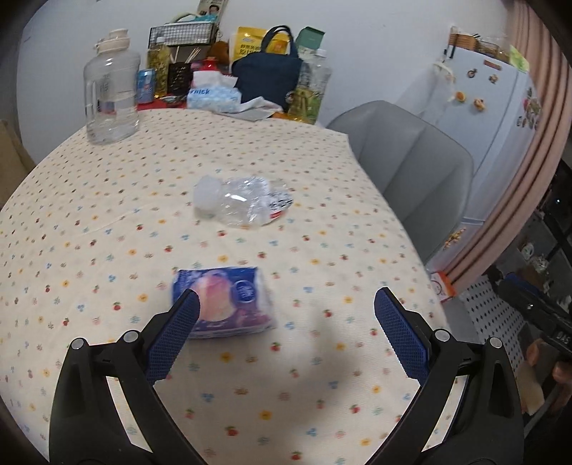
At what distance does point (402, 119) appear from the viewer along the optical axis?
1.786 feet

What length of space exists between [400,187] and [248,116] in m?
0.457

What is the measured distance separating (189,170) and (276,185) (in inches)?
5.02

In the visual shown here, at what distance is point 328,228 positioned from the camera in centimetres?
25.9

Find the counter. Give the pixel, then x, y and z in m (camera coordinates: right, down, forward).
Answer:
[106, 222], at (-0.192, -0.007, 0.178)

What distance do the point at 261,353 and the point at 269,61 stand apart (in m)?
0.679

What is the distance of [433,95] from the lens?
2.748 feet

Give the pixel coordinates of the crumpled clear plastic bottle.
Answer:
[242, 202]

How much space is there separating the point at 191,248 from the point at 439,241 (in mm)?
518

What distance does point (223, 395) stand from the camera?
4.33 inches

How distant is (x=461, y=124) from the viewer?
720 millimetres

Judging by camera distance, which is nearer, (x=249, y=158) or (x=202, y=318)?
(x=202, y=318)

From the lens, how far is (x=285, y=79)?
1.756 ft

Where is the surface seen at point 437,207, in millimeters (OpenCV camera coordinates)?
(383, -54, 457)

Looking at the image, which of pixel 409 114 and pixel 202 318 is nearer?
pixel 202 318

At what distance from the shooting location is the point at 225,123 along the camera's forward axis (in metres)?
0.438

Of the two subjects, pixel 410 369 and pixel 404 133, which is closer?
pixel 410 369

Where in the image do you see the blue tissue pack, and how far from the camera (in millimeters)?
[228,297], 148 millimeters

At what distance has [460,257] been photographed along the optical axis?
1119 millimetres

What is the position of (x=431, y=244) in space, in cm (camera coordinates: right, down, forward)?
(35.9, 3.8, 45.4)
